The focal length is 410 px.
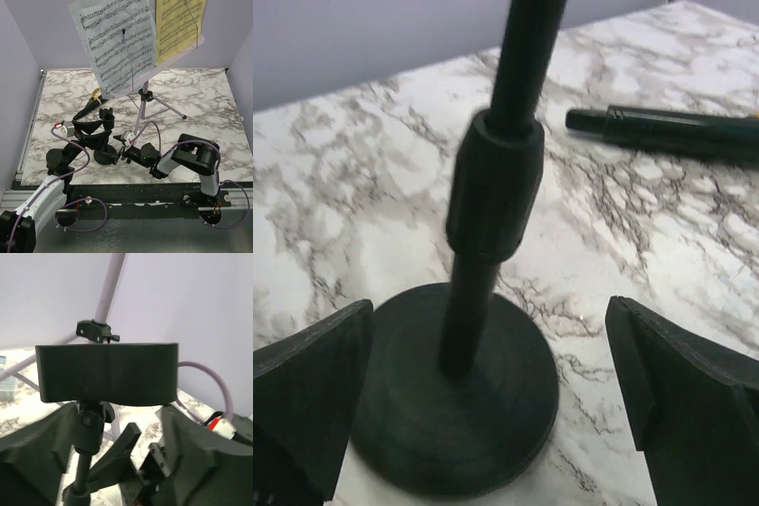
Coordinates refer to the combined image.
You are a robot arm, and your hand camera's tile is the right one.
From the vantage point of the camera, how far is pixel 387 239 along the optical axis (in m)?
0.300

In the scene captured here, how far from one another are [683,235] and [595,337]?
0.110 meters

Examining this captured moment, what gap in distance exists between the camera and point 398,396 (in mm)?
206

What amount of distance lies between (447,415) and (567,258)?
0.132 m

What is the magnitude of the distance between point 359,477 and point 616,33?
573 mm

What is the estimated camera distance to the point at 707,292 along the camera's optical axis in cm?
25.9

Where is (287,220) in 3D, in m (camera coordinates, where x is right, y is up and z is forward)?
(-0.169, 0.026, 0.318)

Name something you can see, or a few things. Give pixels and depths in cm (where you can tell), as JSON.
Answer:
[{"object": "short black mic stand", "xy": [484, 200]}, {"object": "black microphone", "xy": [705, 132], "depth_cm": 33.1}]

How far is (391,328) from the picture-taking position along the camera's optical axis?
233mm

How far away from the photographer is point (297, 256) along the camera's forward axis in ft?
0.958

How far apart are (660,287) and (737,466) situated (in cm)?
20.3

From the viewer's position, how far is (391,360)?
0.219 meters

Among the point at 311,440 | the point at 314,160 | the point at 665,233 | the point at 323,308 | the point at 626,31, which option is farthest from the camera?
the point at 626,31

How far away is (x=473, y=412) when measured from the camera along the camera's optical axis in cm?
19.9

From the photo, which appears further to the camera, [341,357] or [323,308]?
[323,308]

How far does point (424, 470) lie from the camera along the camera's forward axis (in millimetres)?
186

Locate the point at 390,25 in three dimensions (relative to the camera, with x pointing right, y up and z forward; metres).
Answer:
(-0.138, 0.272, 0.493)

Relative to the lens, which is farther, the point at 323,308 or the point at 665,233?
the point at 665,233
